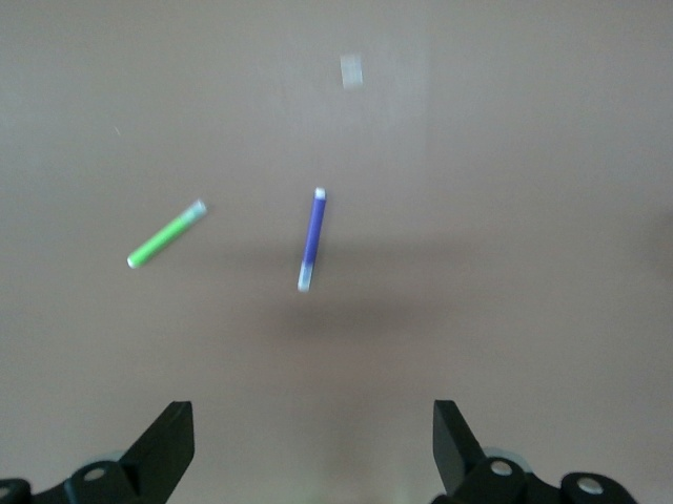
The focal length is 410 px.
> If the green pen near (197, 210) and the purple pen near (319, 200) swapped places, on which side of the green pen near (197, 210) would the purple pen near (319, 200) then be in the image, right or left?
Left
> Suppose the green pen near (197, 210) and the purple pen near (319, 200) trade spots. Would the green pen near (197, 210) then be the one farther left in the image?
No
